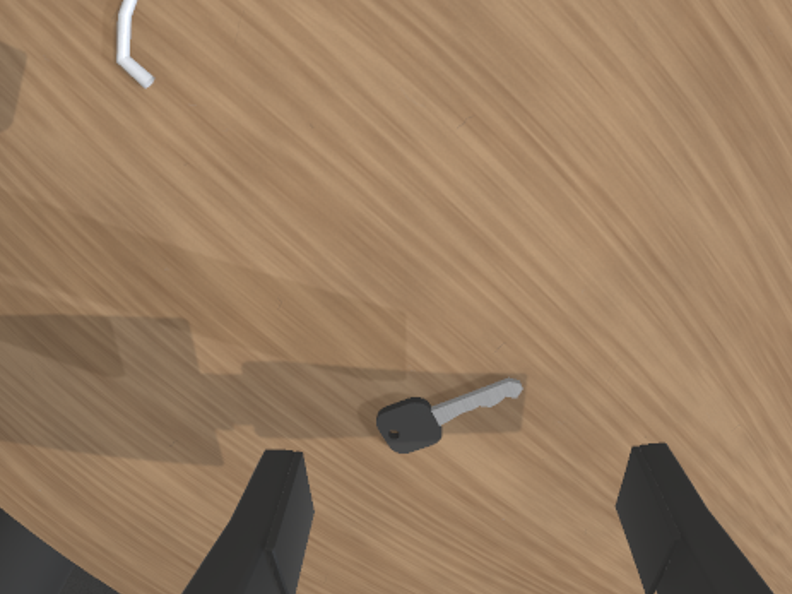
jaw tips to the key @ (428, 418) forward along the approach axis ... 3.4 centimeters
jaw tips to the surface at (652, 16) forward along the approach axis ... 3.7 centimeters
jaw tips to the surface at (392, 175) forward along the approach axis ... 3.7 centimeters
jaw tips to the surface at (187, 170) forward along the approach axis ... 3.6 centimeters
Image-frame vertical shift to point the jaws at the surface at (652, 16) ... Up
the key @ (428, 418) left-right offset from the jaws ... 1.1 centimeters left
